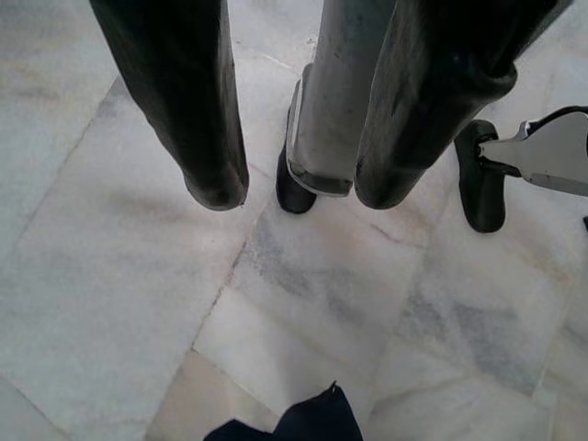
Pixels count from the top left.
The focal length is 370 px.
estimated depth of pixel [141, 203] (cm) = 57
estimated depth of pixel [127, 224] (cm) = 56
estimated depth of pixel [307, 388] (cm) = 54
estimated depth of pixel [299, 257] (cm) = 58
estimated depth of pixel [41, 369] (cm) = 53
estimated depth of pixel [529, 57] (cm) = 64
pixel [490, 395] depth from viewpoint (cm) = 57
